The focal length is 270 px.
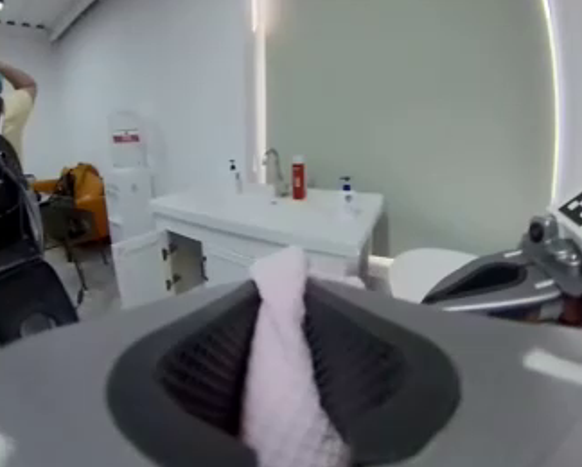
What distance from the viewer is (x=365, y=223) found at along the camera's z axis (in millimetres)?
973

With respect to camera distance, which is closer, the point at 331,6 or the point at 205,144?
the point at 331,6

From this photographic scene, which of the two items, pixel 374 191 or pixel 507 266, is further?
pixel 374 191

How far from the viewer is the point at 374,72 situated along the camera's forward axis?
114.1 cm

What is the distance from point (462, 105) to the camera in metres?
1.03

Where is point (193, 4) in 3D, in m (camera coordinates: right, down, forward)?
(-0.665, -1.514, 1.313)

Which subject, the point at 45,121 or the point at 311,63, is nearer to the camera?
the point at 311,63

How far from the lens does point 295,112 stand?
1.40 metres

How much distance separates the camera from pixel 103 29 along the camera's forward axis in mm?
1862

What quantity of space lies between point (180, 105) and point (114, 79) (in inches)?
43.10

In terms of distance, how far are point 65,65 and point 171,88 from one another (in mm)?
2626

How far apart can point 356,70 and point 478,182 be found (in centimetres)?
80.1

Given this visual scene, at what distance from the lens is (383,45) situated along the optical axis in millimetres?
1069

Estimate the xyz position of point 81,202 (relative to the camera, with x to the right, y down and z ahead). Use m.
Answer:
(-1.849, -0.175, 2.028)

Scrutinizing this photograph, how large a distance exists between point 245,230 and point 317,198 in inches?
18.60

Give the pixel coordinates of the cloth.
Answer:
(291, 433)

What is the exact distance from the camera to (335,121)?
4.328ft

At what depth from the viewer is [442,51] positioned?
0.97m
